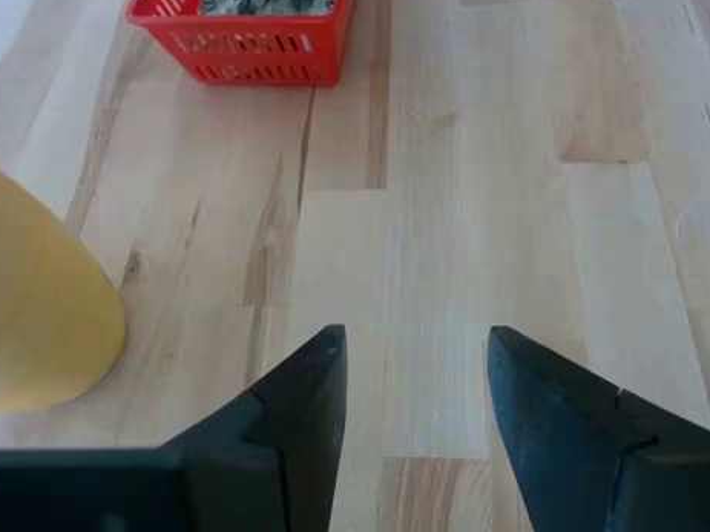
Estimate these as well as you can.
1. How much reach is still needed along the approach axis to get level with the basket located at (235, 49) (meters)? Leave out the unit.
0.19
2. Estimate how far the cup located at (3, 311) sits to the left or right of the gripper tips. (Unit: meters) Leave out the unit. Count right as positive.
-0.13
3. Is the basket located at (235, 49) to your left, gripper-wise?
yes
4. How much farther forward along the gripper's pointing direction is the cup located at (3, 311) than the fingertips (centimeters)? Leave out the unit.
4
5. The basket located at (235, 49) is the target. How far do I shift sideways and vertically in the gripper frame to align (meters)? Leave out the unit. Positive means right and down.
-0.08, -0.07
